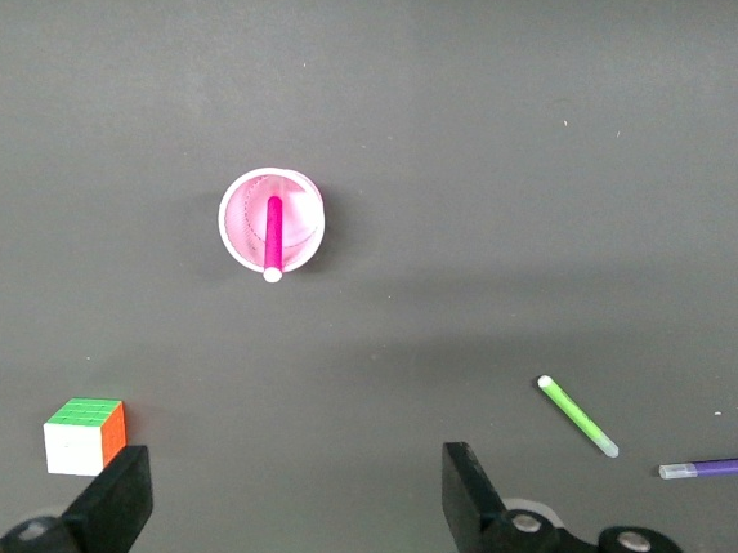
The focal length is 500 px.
- fingertip-to-small colourful puzzle cube distance (centimeters): 44.5
